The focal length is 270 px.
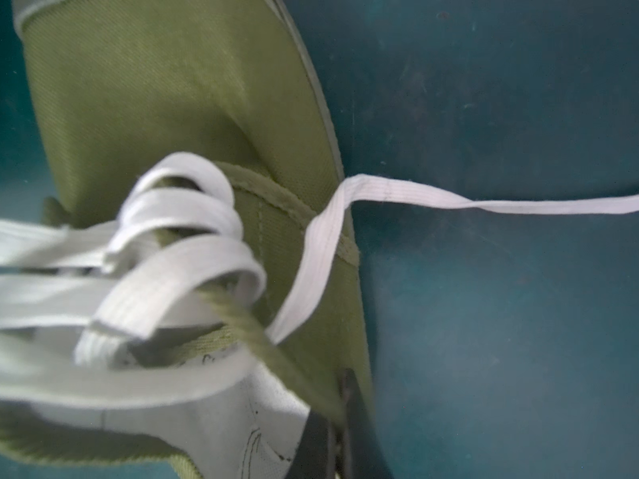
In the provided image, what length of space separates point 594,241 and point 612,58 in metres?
0.079

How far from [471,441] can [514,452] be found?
0.090 ft

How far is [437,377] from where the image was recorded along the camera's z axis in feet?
0.517

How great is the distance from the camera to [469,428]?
6.45 inches

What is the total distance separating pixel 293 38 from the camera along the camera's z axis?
4.53 inches

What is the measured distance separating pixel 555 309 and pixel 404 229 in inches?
3.64

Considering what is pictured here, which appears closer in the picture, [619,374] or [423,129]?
[423,129]

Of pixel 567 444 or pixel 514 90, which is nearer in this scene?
pixel 514 90

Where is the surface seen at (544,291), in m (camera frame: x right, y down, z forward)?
(0.120, 0.026, 0.140)

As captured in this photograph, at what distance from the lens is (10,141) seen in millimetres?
146

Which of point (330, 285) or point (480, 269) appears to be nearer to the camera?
point (330, 285)

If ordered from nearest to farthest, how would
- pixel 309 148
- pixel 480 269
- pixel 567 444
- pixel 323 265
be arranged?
pixel 323 265 → pixel 309 148 → pixel 480 269 → pixel 567 444

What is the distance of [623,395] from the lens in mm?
150

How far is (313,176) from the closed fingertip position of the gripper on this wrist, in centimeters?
7.9

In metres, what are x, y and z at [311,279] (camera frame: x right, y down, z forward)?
(-0.002, 0.013, 0.093)

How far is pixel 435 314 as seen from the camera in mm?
148

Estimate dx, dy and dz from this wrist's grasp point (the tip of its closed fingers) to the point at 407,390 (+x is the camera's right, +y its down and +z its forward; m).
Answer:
(0.045, 0.035, 0.067)

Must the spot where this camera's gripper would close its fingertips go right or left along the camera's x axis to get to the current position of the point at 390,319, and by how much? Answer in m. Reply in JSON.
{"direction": "right", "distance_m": 0.033}

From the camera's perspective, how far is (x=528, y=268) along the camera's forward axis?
0.452ft

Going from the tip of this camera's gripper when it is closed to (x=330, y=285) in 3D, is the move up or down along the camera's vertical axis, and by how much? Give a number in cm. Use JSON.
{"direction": "up", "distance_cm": 3.3}

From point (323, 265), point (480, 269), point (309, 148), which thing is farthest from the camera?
point (480, 269)

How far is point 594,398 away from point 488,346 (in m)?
0.071

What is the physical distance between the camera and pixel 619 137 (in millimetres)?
120

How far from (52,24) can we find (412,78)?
148 mm

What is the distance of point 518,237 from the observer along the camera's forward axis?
135 mm

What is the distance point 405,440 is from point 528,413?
2.95 inches

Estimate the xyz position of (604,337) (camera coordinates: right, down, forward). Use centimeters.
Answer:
(15.7, 5.0, 14.3)
